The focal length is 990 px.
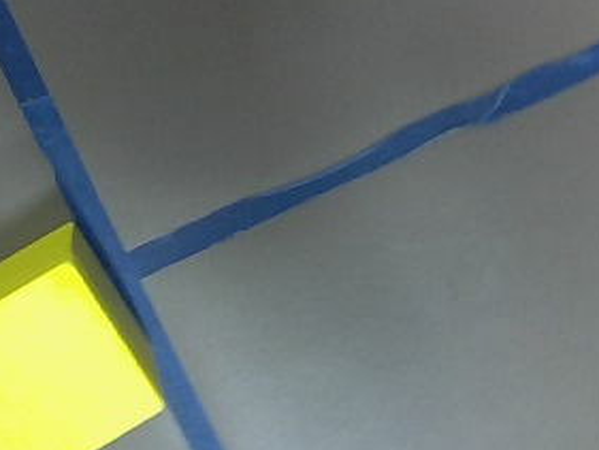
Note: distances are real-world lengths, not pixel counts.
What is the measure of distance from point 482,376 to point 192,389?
98mm

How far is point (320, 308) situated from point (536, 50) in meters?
0.107

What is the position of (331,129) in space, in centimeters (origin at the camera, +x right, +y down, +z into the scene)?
(1.0, -3.0, 31.5)

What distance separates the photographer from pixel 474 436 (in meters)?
0.347

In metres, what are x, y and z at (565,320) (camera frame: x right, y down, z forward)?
(0.088, 0.032, 0.345)

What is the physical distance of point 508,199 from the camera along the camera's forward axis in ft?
1.089

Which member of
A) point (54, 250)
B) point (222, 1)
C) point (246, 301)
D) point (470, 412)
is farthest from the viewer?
point (470, 412)

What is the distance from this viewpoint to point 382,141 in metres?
0.319

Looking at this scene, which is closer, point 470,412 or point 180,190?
point 180,190

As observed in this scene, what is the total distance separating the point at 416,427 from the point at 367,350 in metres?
0.033

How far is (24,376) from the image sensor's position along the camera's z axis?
0.263 meters

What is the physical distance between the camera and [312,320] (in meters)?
0.327

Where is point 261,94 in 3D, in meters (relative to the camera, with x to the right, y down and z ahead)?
(-0.012, -0.041, 0.308)

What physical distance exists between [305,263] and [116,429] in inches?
3.35

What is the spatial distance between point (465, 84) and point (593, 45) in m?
0.043

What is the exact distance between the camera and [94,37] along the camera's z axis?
29.4 centimetres

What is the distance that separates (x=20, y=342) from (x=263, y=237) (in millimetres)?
90

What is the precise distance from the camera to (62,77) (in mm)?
295

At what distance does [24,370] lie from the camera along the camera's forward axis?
0.862 feet

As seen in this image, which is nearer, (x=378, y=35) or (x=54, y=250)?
(x=54, y=250)

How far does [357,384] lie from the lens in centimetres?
33.5

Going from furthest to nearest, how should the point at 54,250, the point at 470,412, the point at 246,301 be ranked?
the point at 470,412, the point at 246,301, the point at 54,250

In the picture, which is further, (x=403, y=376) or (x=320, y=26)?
(x=403, y=376)
